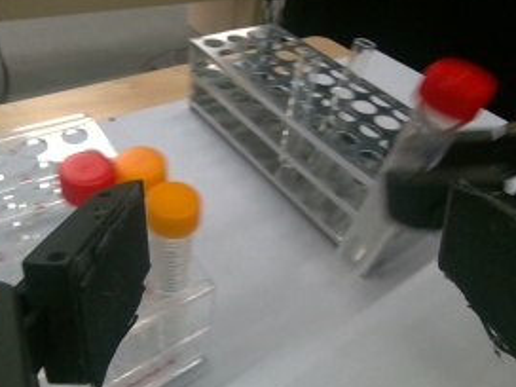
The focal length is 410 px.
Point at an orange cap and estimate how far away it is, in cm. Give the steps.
Position in the image: (173, 200)
Opposite edges: (173, 183), (173, 238)
Apparent size = 238 − 183 = 55 px
Real size ≈ 2.1 cm
Depth = focal length × real size ÷ apparent size = 410 × 2.1 ÷ 55 = 15.7 cm
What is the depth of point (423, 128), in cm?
13.7
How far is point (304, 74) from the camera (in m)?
0.281
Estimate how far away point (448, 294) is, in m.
0.291
